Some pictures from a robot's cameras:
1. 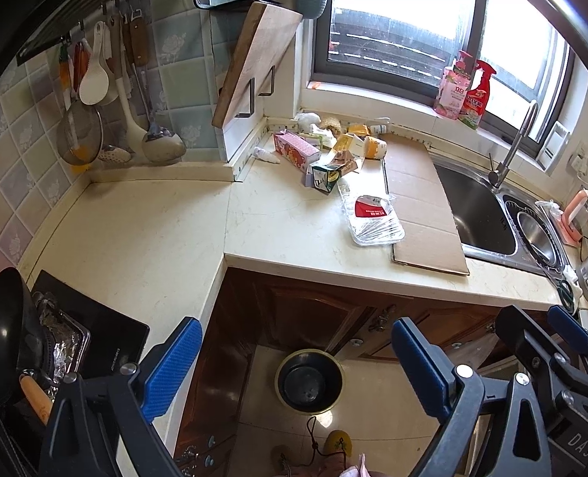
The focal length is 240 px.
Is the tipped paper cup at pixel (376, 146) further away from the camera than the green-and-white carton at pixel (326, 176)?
Yes.

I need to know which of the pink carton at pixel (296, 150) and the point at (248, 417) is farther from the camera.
The point at (248, 417).

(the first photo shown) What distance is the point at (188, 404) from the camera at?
0.300 m.

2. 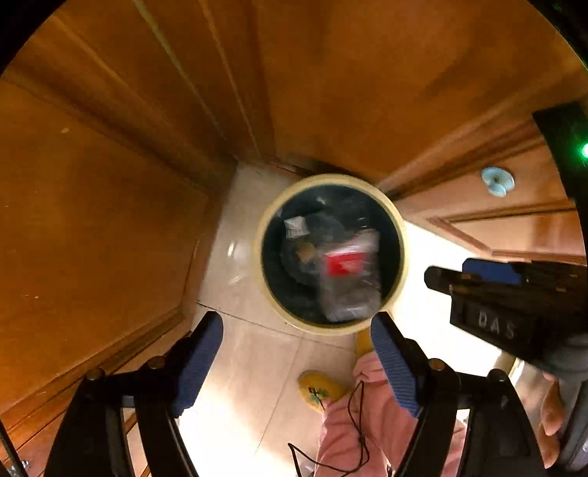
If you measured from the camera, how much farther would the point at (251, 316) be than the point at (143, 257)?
0.293 m.

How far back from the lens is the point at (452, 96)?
0.116 m.

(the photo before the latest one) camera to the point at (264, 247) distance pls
0.391 m.

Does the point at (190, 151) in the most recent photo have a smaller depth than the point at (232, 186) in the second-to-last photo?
Yes.

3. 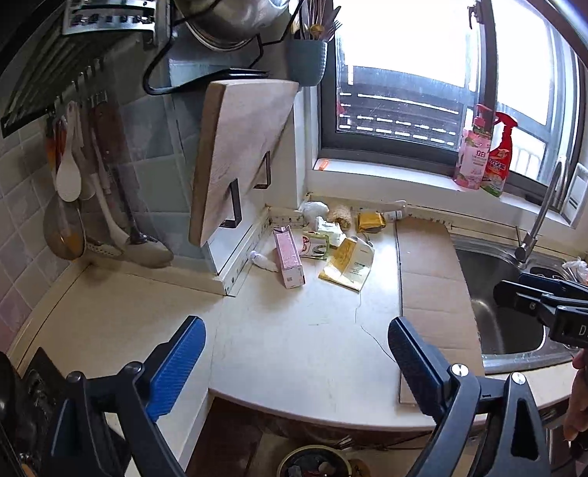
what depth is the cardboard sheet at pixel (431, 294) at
0.412 m.

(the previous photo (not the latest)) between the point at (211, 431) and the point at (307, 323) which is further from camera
The point at (211, 431).

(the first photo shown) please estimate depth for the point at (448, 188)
0.682 m.

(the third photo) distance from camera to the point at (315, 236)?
0.533 m.

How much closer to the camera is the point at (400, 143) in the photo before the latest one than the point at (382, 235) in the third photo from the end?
0.169 m.

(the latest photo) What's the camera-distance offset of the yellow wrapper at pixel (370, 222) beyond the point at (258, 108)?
0.284 m.

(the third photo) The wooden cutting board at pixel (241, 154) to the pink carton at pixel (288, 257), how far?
0.211 m.

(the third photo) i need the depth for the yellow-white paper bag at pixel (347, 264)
0.498 m.

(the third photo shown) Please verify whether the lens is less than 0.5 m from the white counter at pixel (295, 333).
Yes.

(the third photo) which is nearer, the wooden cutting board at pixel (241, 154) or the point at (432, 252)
The wooden cutting board at pixel (241, 154).

